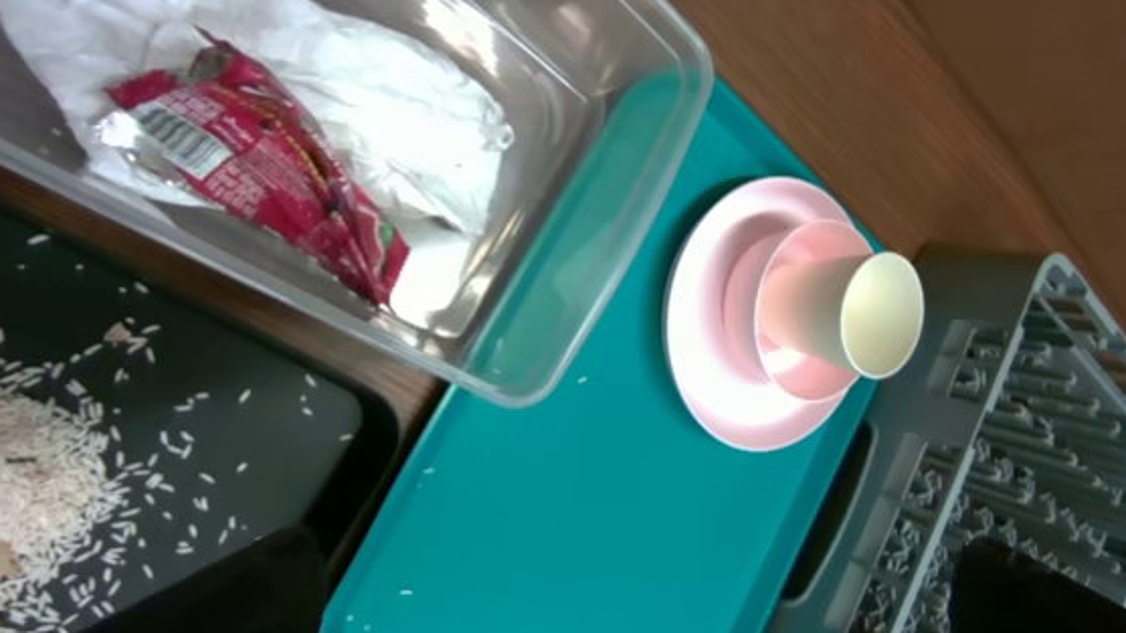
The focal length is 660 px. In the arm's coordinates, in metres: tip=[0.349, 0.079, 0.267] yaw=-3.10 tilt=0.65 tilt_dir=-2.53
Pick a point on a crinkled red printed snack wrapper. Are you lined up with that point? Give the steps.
Crinkled red printed snack wrapper: at (237, 136)
Where the gripper would land if lowered straight down: (344, 337)
Error right in the picture: about -0.041 m
Error up in the picture: about 0.087 m
Picture right, in the arm's axes = (cos(yaw), sin(yaw)) = (cos(-3.10), sin(-3.10)) = (-0.999, -0.042)
Picture up, in the arm's axes = (-sin(yaw), cos(yaw)) = (0.042, -0.999)
Move = error right * picture right + error up * picture up = -0.041 * (-0.999, -0.042) + 0.087 * (0.042, -0.999) = (0.045, -0.085) m
Target = tip + move = (0.349, 0.079) + (0.045, -0.085) = (0.394, -0.006) m
Distance to move = sqrt(0.045^2 + (-0.085)^2) = 0.096 m
Lined up (within 0.02 m)? 0.096 >= 0.02, so no
